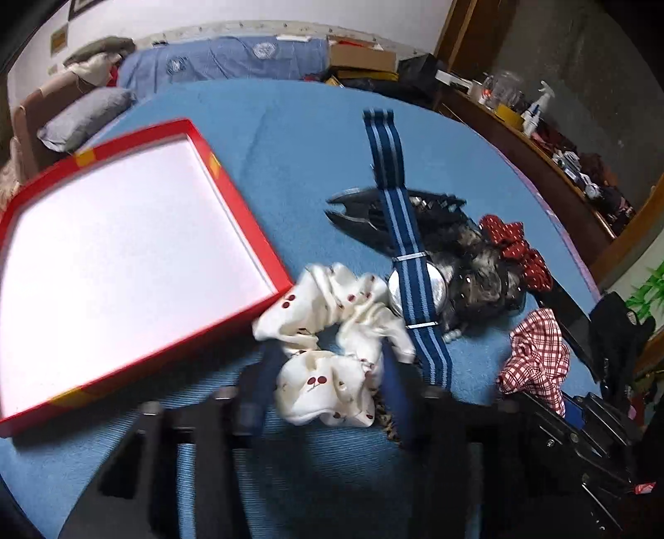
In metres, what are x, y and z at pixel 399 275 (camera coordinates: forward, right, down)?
(0.156, 0.043, -0.001)

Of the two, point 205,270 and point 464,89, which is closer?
point 205,270

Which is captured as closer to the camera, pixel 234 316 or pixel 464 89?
pixel 234 316

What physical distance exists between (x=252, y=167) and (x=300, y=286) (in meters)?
0.17

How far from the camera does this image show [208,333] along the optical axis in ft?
0.36

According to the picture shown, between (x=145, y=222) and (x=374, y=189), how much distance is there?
18.1 cm

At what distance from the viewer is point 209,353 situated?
125 mm

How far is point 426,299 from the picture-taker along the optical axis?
145 millimetres

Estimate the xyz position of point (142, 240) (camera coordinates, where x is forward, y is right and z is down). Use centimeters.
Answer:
(14.9, -13.8, -2.7)

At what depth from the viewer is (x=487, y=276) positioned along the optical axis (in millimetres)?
139

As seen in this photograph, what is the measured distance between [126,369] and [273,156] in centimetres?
24.2

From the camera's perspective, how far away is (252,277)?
156mm

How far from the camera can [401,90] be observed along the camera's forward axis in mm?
1038

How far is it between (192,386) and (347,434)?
8.6 cm

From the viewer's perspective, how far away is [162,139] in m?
0.22

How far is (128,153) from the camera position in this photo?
20.0cm

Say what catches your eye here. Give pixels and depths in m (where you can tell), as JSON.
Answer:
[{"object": "white cherry-print scrunchie", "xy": [332, 332]}, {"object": "blue worktop", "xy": [291, 137], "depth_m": 0.283}, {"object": "red tray", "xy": [233, 195], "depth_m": 0.169}, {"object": "navy striped strap", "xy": [399, 207], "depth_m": 0.161}]

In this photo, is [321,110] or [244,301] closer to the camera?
[244,301]
